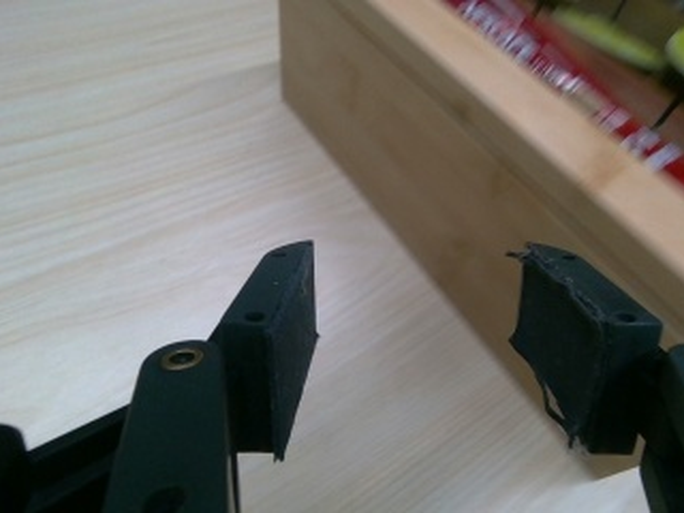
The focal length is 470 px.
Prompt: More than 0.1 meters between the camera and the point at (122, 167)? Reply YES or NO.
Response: YES.

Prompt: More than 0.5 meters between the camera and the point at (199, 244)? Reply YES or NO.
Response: NO.

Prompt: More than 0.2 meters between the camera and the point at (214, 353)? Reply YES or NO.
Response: NO.

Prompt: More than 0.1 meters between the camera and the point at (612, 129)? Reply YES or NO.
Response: YES.

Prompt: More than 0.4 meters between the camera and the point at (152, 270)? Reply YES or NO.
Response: NO.

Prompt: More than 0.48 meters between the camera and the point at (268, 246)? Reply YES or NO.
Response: NO.

